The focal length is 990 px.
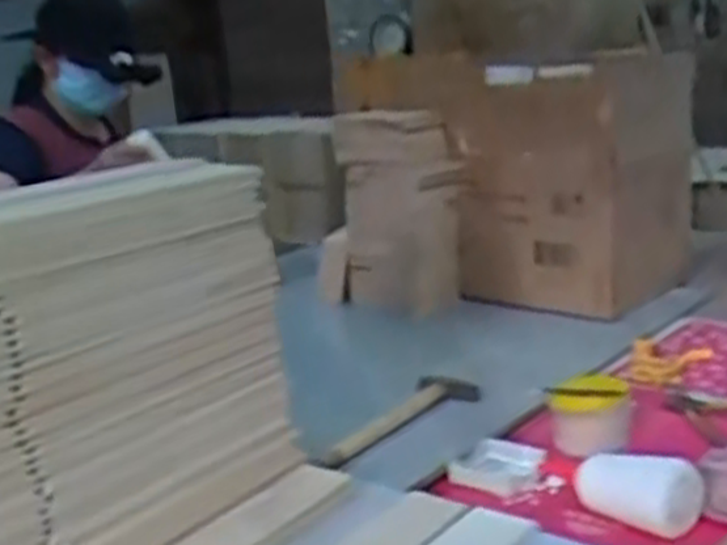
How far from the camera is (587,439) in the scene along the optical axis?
1.01 metres

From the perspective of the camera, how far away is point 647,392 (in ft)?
3.65

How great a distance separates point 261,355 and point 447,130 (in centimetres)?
69.8

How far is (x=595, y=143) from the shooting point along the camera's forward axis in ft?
4.50

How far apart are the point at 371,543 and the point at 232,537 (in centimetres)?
11.4

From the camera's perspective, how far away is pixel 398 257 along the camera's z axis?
149.7cm

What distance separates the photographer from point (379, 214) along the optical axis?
149.2 centimetres

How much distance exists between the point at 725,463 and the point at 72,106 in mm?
1384

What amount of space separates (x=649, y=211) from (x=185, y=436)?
2.970 ft

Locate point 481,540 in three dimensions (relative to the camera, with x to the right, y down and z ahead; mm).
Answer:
(95, 216, 800)

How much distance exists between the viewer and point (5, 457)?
676 millimetres

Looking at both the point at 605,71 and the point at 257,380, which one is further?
the point at 605,71

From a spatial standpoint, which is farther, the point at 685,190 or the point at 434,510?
the point at 685,190

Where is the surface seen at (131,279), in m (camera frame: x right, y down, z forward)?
(-0.177, 0.006, 0.750)

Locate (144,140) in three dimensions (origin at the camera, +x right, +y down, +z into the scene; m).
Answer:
(-0.325, -0.196, 1.459)

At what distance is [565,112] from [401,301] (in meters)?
0.36

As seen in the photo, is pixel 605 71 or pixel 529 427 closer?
pixel 529 427

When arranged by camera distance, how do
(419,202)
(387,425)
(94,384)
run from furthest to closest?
(419,202) → (387,425) → (94,384)

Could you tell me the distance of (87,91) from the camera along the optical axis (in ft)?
6.11

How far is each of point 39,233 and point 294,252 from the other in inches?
51.82

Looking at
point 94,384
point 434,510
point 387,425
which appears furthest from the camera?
point 387,425

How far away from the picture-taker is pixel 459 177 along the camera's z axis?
1.49 metres

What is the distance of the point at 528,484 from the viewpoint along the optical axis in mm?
949
